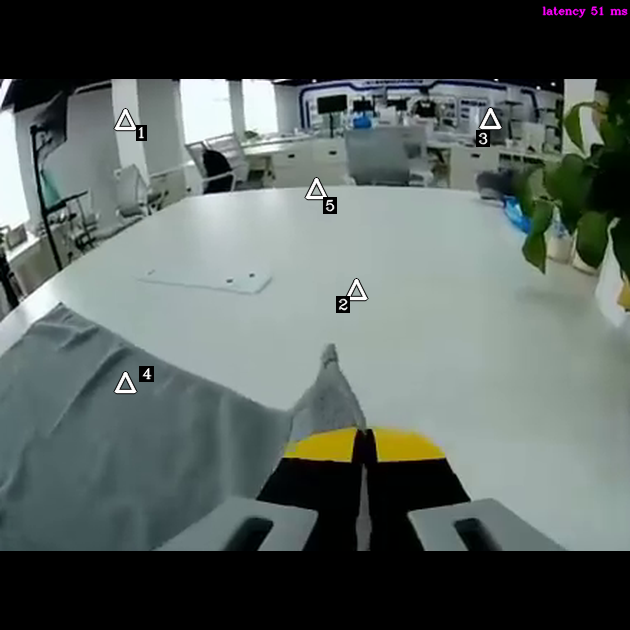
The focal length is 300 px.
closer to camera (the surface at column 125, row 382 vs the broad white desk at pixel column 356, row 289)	the surface at column 125, row 382
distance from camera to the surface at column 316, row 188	87.6 centimeters
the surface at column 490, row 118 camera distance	225.5 centimeters
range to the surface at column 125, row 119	310.0 centimeters
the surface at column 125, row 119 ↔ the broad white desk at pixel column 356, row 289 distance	484.7 centimeters
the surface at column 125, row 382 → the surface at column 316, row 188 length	78.2 centimeters
